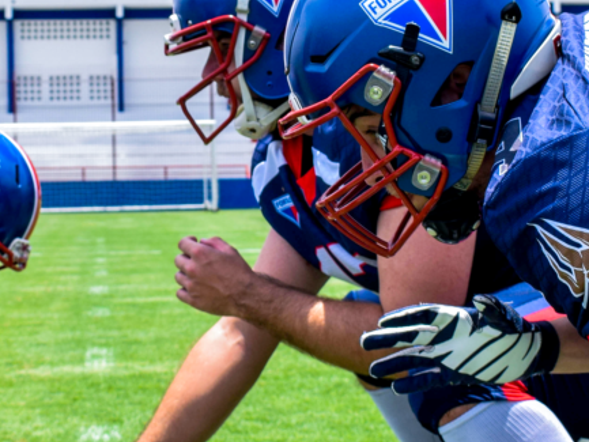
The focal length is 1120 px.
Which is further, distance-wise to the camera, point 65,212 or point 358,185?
point 65,212

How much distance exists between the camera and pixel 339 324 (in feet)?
8.25

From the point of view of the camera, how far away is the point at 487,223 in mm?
1794

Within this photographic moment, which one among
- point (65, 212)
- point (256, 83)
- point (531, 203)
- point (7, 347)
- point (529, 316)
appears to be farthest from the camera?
point (65, 212)

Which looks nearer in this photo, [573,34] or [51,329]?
[573,34]

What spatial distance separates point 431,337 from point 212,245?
82 cm

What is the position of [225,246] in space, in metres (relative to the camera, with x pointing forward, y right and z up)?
(2.69, -0.17, -0.06)

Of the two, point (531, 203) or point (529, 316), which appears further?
point (529, 316)

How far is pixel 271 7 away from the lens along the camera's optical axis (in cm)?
343

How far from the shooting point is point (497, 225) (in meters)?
1.77

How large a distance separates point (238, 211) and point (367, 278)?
2132 cm

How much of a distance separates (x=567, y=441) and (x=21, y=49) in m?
32.1

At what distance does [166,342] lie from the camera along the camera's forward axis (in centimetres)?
813

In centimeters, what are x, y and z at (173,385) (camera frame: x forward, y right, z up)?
(314, -34, -46)

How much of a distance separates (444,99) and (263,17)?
1.55 metres

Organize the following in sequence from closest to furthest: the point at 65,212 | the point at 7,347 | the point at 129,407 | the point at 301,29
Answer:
the point at 301,29, the point at 129,407, the point at 7,347, the point at 65,212

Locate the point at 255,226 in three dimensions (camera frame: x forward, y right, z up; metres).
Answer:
(18.72, -0.67, -0.08)

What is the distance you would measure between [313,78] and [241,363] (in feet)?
4.22

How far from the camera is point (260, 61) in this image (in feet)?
11.3

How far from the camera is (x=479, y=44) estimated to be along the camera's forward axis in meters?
1.95

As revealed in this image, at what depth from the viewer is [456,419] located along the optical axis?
2714 millimetres

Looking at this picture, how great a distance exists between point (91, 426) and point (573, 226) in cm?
438

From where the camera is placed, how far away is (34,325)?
8.99m
